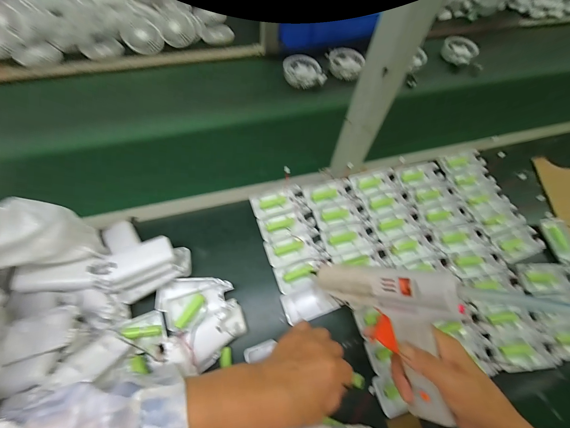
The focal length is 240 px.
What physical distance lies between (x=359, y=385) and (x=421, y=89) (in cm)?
65.5

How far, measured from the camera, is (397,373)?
11.39 inches

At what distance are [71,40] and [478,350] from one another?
107.9 centimetres

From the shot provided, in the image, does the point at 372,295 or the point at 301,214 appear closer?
the point at 372,295

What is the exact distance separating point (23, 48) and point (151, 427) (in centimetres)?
88.0

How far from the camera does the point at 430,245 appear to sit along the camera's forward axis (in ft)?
1.405

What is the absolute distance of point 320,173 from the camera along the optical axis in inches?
19.06

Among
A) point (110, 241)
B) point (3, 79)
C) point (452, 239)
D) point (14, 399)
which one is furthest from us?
point (3, 79)

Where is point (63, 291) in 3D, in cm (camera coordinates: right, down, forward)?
(-29.8, 10.5, 32.9)

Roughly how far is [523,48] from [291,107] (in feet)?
3.014

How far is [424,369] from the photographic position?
25.1 cm

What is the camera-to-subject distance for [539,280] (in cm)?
43.0

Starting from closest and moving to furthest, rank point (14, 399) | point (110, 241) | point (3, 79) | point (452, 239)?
point (14, 399), point (110, 241), point (452, 239), point (3, 79)

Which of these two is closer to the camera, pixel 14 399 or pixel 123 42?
pixel 14 399

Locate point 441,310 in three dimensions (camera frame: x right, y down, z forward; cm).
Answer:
(15.9, 9.8, 24.8)

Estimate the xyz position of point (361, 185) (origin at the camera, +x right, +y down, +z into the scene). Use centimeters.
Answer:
(14.6, -5.6, 47.0)

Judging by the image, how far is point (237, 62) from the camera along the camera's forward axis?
61.9 centimetres

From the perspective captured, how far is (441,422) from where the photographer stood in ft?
0.868

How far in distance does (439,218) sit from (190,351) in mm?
457

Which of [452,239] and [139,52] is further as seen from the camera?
[139,52]

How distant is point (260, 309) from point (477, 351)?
0.337 meters

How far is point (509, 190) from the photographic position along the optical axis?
0.491 m

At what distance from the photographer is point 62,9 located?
1.971 ft
